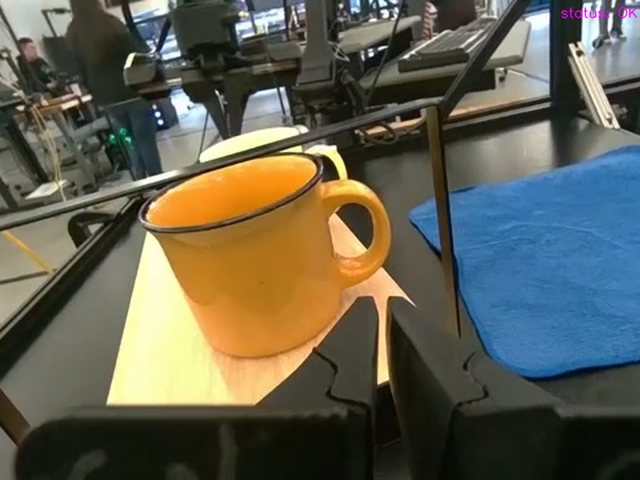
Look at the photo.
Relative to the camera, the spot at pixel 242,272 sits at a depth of 9.0 inches.
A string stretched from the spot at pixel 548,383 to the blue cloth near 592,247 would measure 6.1 inches.
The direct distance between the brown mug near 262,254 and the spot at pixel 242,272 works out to 0.6 inches.
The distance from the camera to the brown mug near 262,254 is 8.9 inches.
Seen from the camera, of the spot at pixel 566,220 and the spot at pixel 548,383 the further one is the spot at pixel 566,220.
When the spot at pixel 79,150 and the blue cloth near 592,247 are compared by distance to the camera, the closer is the blue cloth near 592,247.
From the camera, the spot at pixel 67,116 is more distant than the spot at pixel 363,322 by 144.9 inches.
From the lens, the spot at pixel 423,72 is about 34.9 inches away.
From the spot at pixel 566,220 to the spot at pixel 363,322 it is 14.5 inches.
